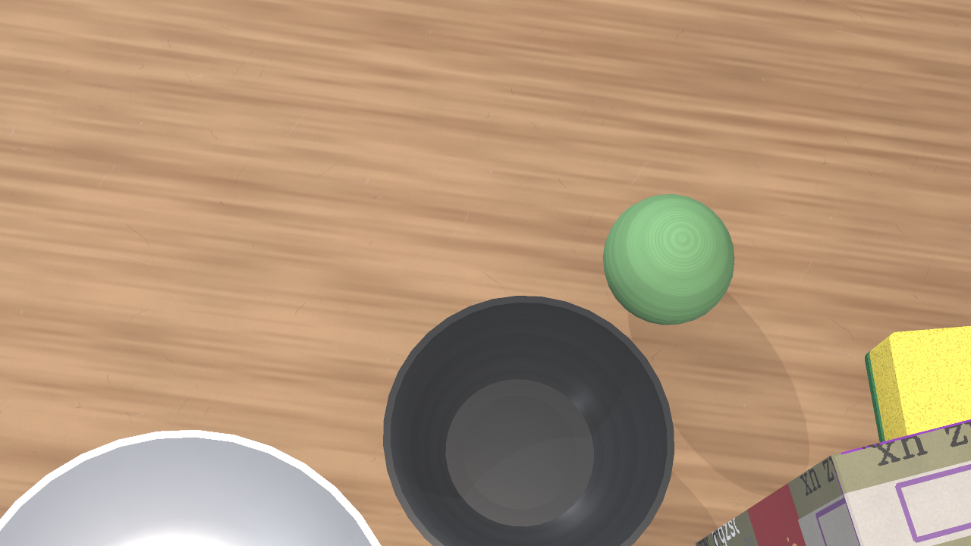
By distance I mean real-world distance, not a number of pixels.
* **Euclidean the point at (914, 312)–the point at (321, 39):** 30 centimetres
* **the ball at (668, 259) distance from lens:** 70 centimetres
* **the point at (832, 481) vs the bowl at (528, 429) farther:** The bowl at (528, 429)
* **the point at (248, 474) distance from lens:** 68 centimetres
